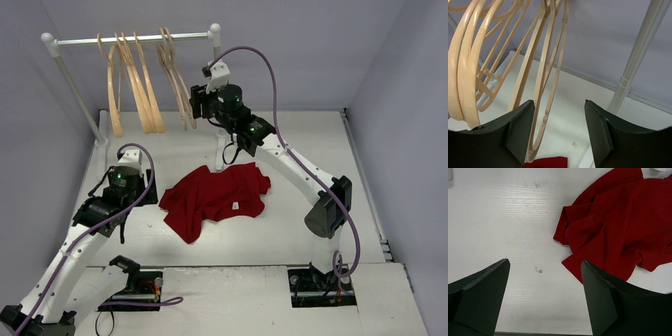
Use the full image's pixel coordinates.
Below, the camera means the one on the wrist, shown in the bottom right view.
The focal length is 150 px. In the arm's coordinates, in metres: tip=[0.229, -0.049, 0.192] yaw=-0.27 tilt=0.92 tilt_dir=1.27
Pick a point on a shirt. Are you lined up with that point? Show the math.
Shirt: pixel (592, 254)
Spot straight below the gripper: (544, 256)
Offset right in the picture ≈ 0.095 m
Offset up in the picture ≈ 0.004 m
Picture right, in the arm's axes = (cos(yaw), sin(yaw)) = (cos(-0.27), sin(-0.27)) = (0.964, -0.267)
Picture up, in the arm's axes = (-sin(yaw), cos(yaw)) = (0.267, 0.964)
Move = offset right × picture right + offset up × picture up = 0.095 × (0.964, -0.267) + 0.004 × (0.267, 0.964) = (0.093, -0.022) m
New position = tip + move = (0.229, -0.049) + (0.093, -0.022) = (0.322, -0.071) m
Length of the move = √(0.093² + (-0.022)²) = 0.096 m
Lined up (within 0.02 m)? 0.096 ≥ 0.02, so no
